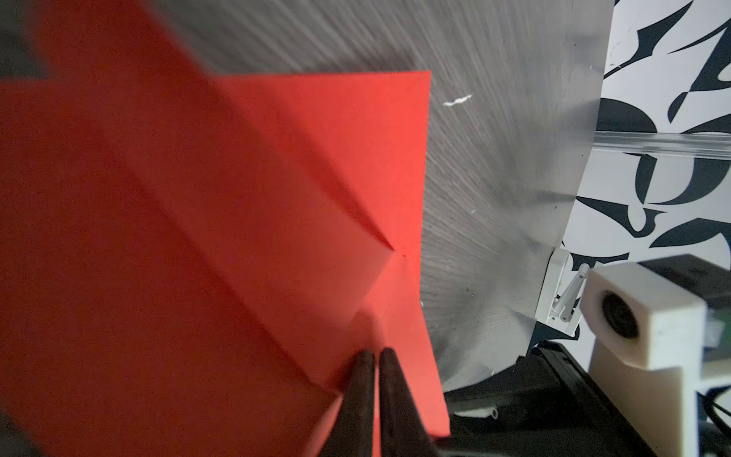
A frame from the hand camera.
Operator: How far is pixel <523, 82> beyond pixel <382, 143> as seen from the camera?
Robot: Around 8.3 centimetres.
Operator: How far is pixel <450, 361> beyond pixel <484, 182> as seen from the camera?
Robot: Around 3.5 centimetres.
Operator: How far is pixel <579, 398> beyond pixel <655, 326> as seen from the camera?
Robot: Around 3.3 centimetres.
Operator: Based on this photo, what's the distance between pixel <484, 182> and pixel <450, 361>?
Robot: Around 12.0 centimetres.
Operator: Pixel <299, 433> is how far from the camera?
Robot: Around 7.3 centimetres.
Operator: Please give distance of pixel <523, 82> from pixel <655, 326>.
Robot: Around 13.1 centimetres.
